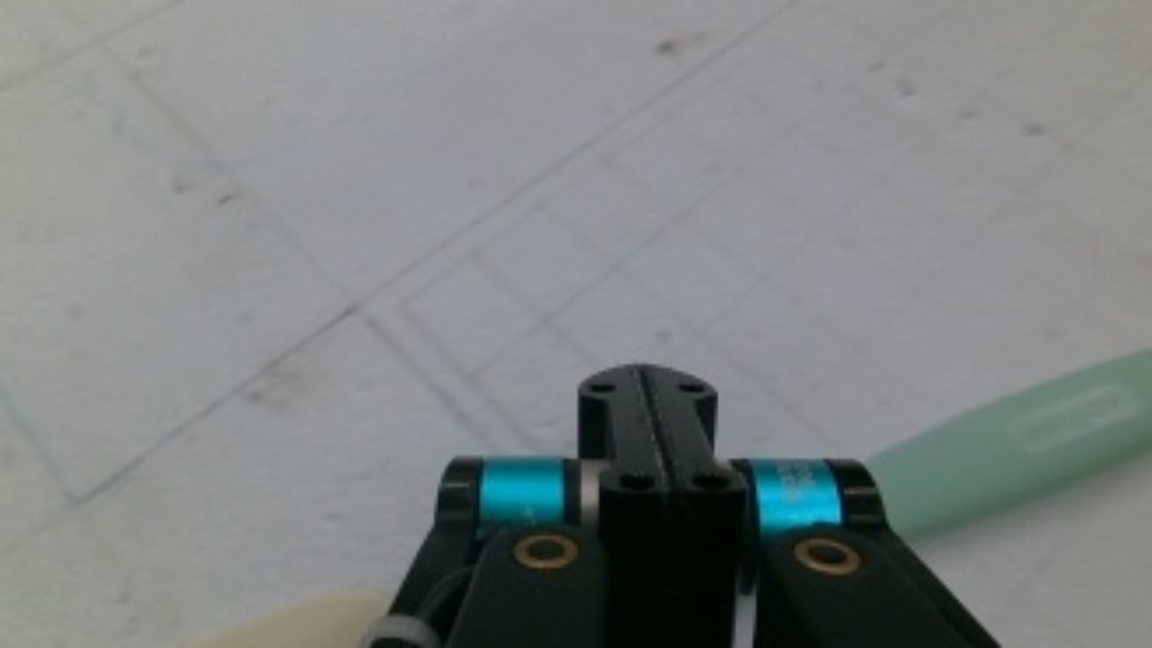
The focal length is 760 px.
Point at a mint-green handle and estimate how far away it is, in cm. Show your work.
Location: (1076, 422)
Opposite edges: (1037, 385), (1073, 477)
Apparent span = √((1073 − 1037)² + (477 − 385)²) = 99 px
Actual span ≈ 1.8 cm
Depth = focal length × actual span ÷ apparent span = 760 × 1.8 ÷ 99 = 13.8 cm
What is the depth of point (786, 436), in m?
0.140
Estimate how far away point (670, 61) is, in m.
0.194
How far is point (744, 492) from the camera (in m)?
0.073
